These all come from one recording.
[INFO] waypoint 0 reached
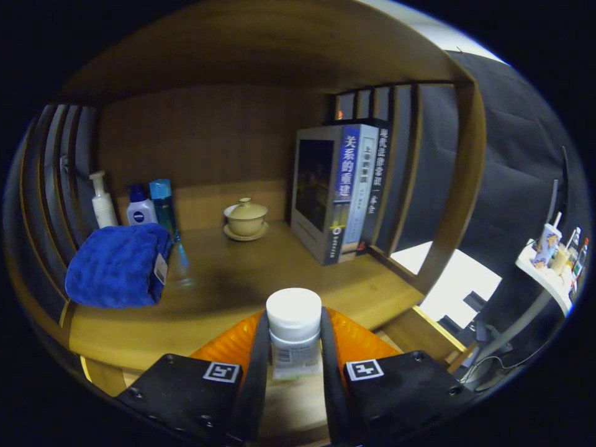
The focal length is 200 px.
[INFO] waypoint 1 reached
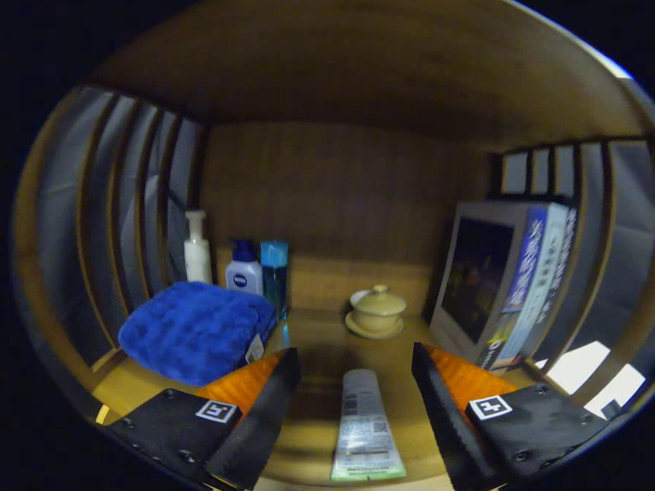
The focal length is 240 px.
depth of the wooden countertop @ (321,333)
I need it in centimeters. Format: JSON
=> {"value_cm": 34.5}
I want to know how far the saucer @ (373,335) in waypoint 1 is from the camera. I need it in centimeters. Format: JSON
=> {"value_cm": 32.7}
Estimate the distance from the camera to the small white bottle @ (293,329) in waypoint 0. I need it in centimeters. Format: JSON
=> {"value_cm": 10.4}
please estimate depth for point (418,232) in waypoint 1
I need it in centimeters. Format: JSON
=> {"value_cm": 38.2}
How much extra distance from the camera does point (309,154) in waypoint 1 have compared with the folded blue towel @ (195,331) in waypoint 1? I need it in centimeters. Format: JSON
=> {"value_cm": 12.8}
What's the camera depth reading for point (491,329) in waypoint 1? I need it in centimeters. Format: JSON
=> {"value_cm": 19.7}
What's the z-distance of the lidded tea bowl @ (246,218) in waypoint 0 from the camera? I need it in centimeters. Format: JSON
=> {"value_cm": 35.4}
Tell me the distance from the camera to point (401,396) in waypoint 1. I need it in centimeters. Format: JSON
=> {"value_cm": 20.7}
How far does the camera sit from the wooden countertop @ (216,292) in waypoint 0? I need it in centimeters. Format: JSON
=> {"value_cm": 24.9}
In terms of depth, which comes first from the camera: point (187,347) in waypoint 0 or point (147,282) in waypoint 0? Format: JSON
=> {"value": "point (187,347) in waypoint 0"}
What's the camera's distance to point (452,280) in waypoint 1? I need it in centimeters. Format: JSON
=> {"value_cm": 31.1}
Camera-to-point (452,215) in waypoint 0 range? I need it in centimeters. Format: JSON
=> {"value_cm": 21.0}
